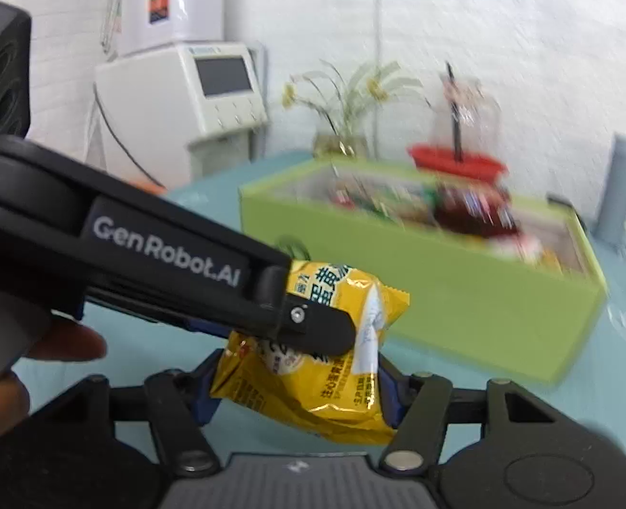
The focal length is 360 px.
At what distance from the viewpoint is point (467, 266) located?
21.8 centimetres

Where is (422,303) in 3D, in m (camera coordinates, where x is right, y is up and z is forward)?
(0.079, -0.035, 0.247)

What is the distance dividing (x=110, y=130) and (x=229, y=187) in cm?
54.3

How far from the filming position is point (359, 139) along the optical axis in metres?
0.669

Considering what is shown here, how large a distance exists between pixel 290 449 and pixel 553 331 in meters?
0.188

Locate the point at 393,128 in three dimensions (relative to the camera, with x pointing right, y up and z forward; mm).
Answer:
(178, 278, 736)

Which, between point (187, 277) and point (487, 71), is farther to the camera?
point (487, 71)

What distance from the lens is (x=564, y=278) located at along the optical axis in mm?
183

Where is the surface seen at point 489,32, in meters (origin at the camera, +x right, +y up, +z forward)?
(0.351, 0.441, 0.541)

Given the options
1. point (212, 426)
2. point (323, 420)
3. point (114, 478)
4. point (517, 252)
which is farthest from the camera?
point (517, 252)

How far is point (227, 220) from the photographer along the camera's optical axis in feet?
1.516

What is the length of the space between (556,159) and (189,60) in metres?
0.781

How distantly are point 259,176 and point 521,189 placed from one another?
1.739 feet

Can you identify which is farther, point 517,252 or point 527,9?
point 527,9

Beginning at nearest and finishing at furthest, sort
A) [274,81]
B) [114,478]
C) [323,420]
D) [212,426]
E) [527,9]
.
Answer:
[114,478] → [323,420] → [212,426] → [527,9] → [274,81]

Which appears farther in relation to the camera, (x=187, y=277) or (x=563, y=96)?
(x=563, y=96)

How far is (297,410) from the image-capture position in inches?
4.95

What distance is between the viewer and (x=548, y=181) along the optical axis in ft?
1.983

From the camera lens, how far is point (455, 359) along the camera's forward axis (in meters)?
0.244

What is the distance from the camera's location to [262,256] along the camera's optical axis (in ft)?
0.231

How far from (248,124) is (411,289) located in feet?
2.224

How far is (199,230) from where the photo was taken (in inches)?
2.45

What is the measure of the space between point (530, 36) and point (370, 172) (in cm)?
50.3
